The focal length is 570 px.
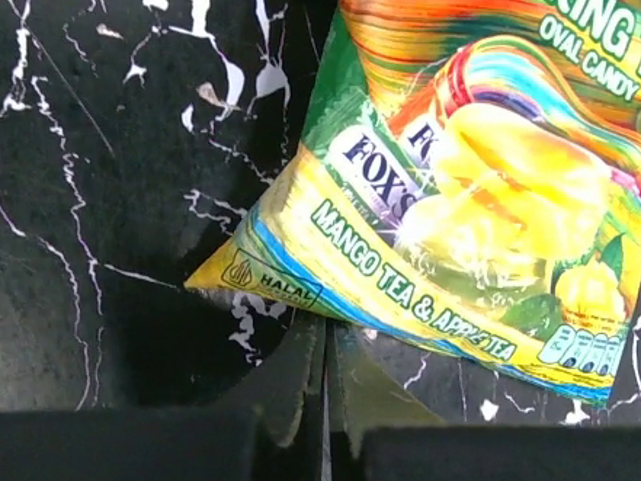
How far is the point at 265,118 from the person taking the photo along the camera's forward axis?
150 mm

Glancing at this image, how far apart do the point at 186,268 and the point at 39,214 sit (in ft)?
0.116

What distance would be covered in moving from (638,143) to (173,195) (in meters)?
0.117

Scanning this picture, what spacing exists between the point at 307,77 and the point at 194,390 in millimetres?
87

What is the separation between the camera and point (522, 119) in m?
0.129

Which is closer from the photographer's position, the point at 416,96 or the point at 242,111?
the point at 416,96

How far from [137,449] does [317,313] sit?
0.321 ft

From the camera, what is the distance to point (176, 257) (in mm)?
141

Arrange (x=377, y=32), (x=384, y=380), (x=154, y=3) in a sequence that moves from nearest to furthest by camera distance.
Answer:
(x=384, y=380) → (x=377, y=32) → (x=154, y=3)

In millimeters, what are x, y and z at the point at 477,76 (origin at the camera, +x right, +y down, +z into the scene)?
(34, -36, 124)

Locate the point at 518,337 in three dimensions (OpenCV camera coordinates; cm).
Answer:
(5.1, 2.5, 14.5)

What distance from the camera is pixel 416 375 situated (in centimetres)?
9.7

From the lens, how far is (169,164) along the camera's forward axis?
141 mm

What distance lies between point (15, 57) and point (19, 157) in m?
0.023

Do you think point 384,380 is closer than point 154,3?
Yes

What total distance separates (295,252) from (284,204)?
11 mm

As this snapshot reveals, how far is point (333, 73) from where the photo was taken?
121 mm

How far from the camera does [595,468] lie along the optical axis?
0.105 ft

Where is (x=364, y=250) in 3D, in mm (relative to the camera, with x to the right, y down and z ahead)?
(10, 2, 125)

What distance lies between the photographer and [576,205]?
0.453 ft

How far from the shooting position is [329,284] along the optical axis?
0.126 meters

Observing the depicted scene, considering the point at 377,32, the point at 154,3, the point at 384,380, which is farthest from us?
the point at 154,3
